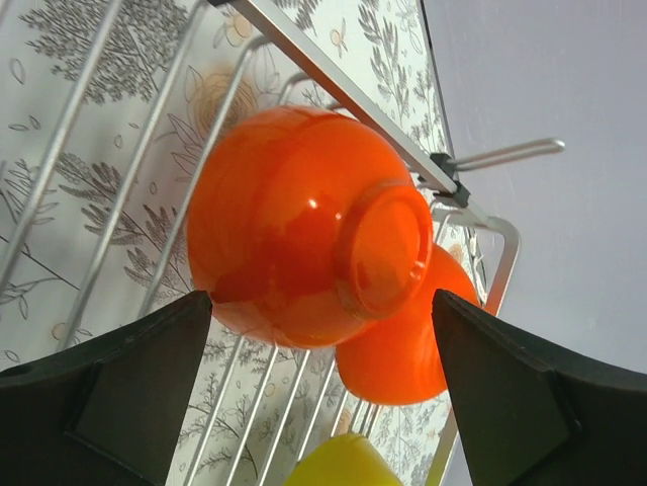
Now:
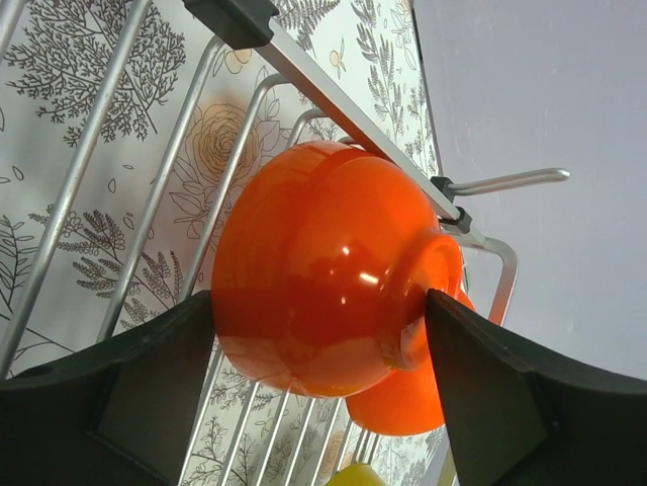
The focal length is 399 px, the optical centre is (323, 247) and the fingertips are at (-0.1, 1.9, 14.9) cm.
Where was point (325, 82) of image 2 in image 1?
[303, 41]
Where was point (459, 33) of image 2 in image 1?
[466, 18]
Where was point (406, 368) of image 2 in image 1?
[372, 316]
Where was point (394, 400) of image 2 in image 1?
[380, 361]
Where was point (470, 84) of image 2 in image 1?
[478, 69]
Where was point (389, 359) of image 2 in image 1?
[351, 307]
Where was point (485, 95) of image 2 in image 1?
[494, 80]
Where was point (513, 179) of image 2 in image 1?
[509, 152]
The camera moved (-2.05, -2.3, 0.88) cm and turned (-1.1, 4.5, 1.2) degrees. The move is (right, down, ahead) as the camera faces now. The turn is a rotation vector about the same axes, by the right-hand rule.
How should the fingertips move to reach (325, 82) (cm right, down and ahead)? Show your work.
Match in image 1: (303, 41)
Lens distortion: small
Without the rotation = (303, 41) rotated by (1.1, -4.5, -1.2) degrees = (267, 30)
Parallax in x = 267 − 325 = -58 px
Pixels from centre = 267 − 323 = -56 px
Depth = (focal length × move right − pixels from centre × move ahead) ÷ parallax = (399 × (-2.05) − (-56) × 0.88) ÷ (-58) = (-817.95 − (-49.28)) ÷ (-58) = -768.67 ÷ (-58) = 13.3 cm
Right of the camera = (x − centre x) × depth ÷ focal length = (325 − 323) × 13.3 ÷ 399 = 0.1 cm
Down from the camera = (y − centre y) × depth ÷ focal length = (82 − 247) × 13.3 ÷ 399 = -5.5 cm
From the fingertips = (right, down, depth) − fingertips = (0.1, -5.5, 13.3) − (-0.1, 1.9, 14.9) = (0.2, -7.4, -1.6) cm
Would closing now pinch that exact spot? no
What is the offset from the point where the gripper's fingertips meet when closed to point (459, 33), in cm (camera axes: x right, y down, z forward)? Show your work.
Match in image 1: (466, 18)
Lens distortion: small
Without the rotation = (466, 18) rotated by (1.1, -4.5, -1.2) degrees = (428, 11)
Parallax in x = 428 − 459 = -31 px
Pixels from centre = 428 − 323 = 105 px
Depth = (focal length × move right − pixels from centre × move ahead) ÷ parallax = (399 × (-2.05) − 105 × 0.88) ÷ (-31) = (-817.95 − 92.4) ÷ (-31) = -910.35 ÷ (-31) = 29.4 cm
Right of the camera ≈ 10.1 cm
Down from the camera ≈ -15.9 cm
From the fingertips = (right, down, depth) − fingertips = (10.1, -15.9, 29.4) − (-0.1, 1.9, 14.9) = (10.2, -17.8, 14.5) cm
Would closing now pinch that exact spot? no
